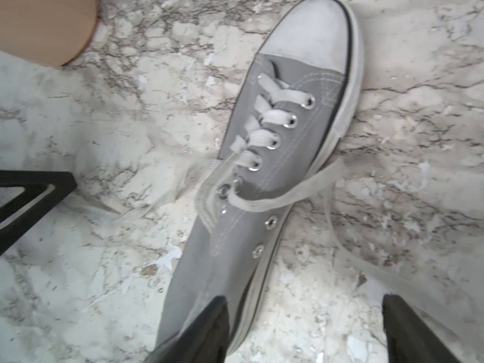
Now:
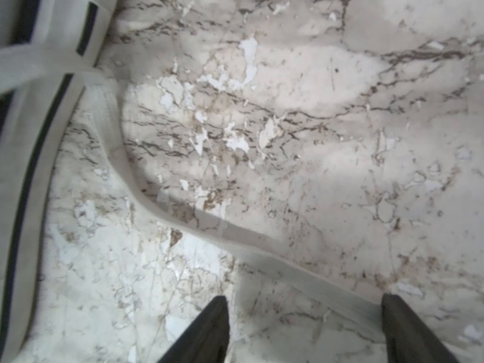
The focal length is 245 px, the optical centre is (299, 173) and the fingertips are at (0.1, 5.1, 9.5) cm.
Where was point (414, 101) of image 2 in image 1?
out of view
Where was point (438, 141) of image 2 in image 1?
out of view
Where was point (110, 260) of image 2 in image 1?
[314, 287]
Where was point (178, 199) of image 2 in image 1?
[366, 255]
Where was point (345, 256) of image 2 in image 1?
out of view
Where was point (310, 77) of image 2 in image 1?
[467, 191]
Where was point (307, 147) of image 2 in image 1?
[463, 237]
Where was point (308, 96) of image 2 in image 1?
[465, 203]
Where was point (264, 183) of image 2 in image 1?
[430, 256]
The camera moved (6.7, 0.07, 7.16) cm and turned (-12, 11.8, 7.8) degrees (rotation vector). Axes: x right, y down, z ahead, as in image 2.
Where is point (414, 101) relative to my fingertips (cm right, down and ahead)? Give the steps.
In image 1: out of view, so can't triangulate
Estimated depth: about 9.8 cm
Right of the camera: about 4.6 cm
Down from the camera: about -2.7 cm
From the fingertips = (right, down, depth) - fingertips = (4.6, -2.7, 9.8) - (0.1, 5.1, 9.5) = (4.5, -7.8, 0.3) cm
Between the fingers? no
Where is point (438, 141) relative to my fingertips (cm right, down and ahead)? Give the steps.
In image 1: out of view, so can't triangulate
Estimated depth: about 9.7 cm
Right of the camera: about 5.5 cm
Down from the camera: about -1.1 cm
From the fingertips = (right, down, depth) - fingertips = (5.5, -1.1, 9.7) - (0.1, 5.1, 9.5) = (5.4, -6.2, 0.2) cm
Between the fingers? no
